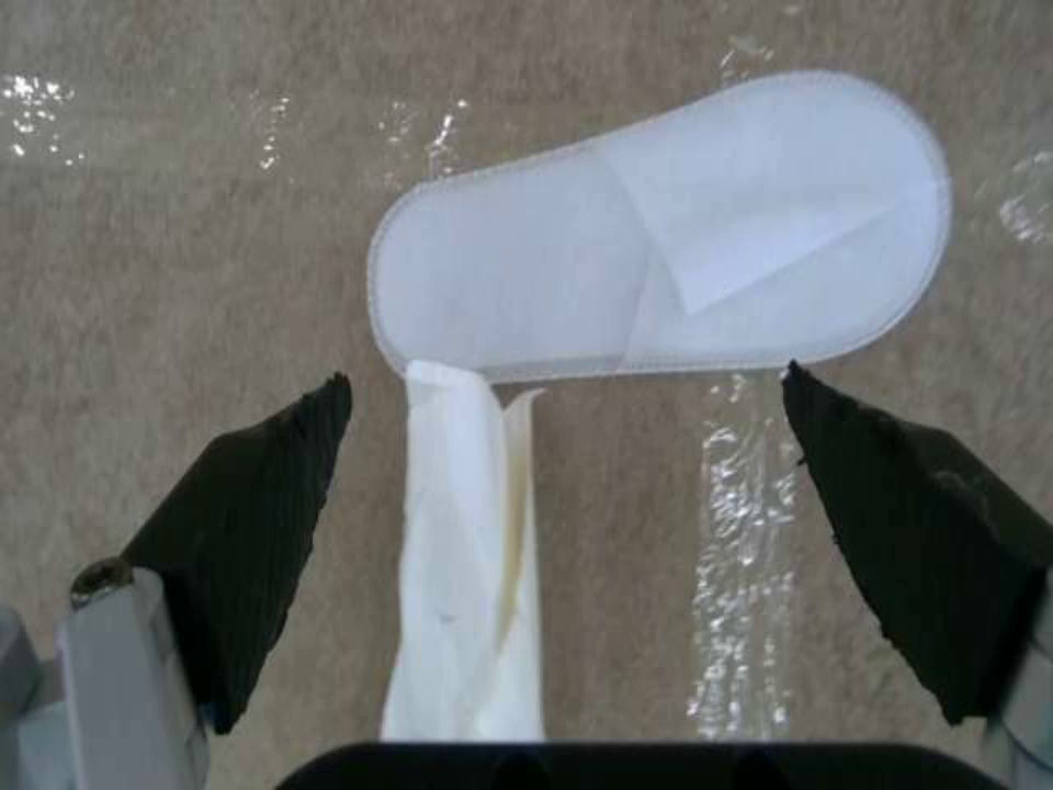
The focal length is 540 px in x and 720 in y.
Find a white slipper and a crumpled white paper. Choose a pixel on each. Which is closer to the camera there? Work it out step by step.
White slipper: at (659, 229), depth ≈ 26.3 cm
Crumpled white paper: at (466, 572), depth ≈ 21.1 cm
Depths: 21.1 < 26.3
Closer: crumpled white paper
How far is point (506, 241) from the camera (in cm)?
27.1
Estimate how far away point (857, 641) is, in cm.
23.6
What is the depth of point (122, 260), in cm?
30.9
